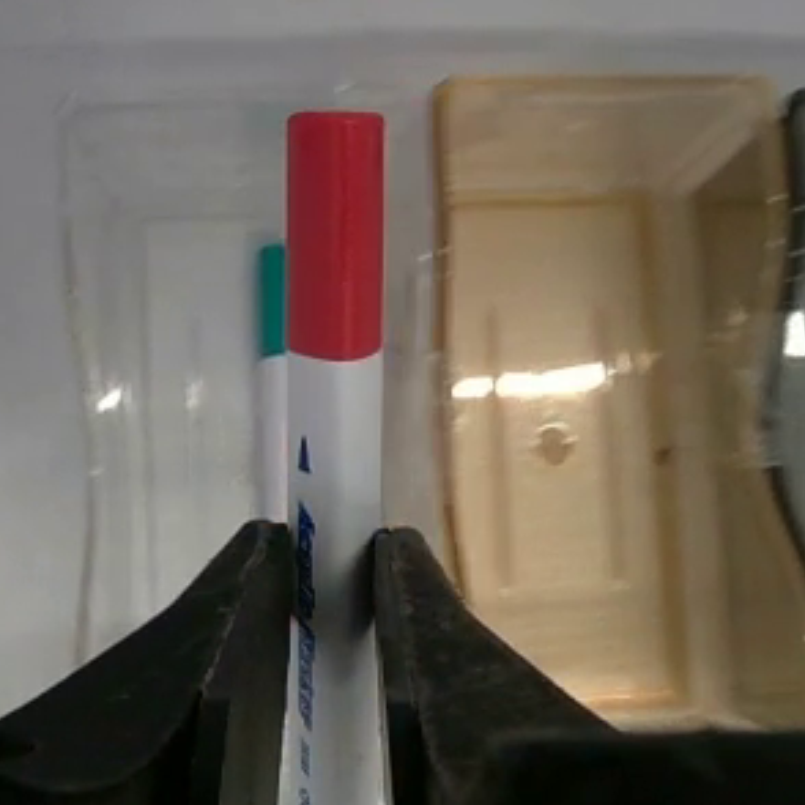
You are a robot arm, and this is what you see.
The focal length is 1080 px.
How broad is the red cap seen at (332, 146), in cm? Just about 1.2 centimeters.
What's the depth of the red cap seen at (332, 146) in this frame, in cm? 12.9 centimeters from the camera.
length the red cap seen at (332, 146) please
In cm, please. 3.0 centimeters, roughly.
